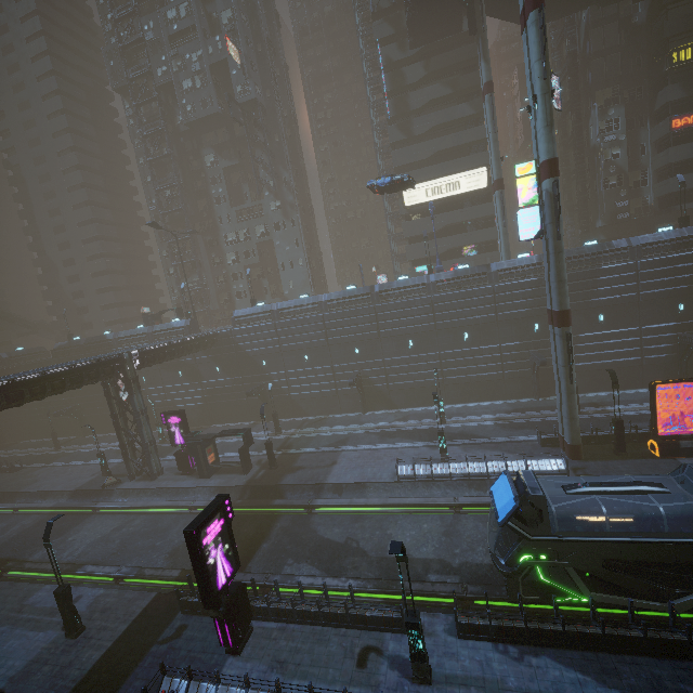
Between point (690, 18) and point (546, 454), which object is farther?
point (690, 18)

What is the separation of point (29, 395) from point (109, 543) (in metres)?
11.9

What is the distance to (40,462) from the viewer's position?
4262cm

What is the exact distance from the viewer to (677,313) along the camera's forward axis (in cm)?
3106

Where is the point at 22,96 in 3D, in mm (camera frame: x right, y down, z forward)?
(-56185, -43241, 60031)

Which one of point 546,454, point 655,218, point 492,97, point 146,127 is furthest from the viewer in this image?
point 146,127

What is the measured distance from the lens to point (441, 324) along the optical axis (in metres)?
36.0

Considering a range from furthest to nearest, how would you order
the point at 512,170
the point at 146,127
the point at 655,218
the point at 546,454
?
the point at 512,170 > the point at 146,127 > the point at 655,218 > the point at 546,454

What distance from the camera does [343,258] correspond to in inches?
3009

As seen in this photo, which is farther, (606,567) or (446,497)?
(446,497)

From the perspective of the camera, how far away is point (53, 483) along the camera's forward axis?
3541 centimetres

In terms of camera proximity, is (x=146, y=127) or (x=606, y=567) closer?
(x=606, y=567)

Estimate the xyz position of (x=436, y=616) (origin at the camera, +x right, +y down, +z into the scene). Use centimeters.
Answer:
(370, 1107, 1420)

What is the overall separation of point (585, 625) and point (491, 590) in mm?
4039

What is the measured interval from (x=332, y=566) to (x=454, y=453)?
499 inches

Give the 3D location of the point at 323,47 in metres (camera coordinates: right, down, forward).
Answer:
(-4.69, -60.32, 69.81)

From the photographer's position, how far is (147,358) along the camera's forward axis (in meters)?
32.4

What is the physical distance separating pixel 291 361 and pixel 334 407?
7.45 metres

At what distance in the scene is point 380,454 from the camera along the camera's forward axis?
2908cm

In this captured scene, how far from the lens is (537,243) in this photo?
2441 inches

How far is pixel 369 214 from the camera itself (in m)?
72.6

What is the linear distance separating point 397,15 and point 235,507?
56.5 m

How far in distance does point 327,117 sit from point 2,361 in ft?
233
